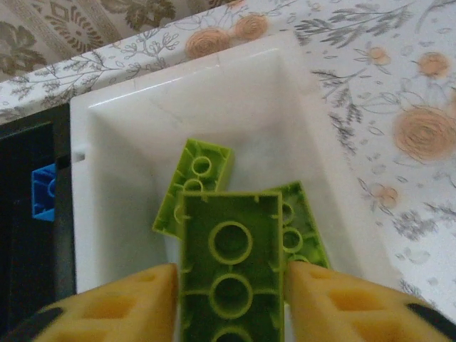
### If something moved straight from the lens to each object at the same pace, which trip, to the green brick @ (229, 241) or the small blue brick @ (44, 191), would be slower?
the small blue brick

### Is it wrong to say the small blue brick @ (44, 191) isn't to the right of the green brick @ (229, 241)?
no

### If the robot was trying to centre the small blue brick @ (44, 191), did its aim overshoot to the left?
no

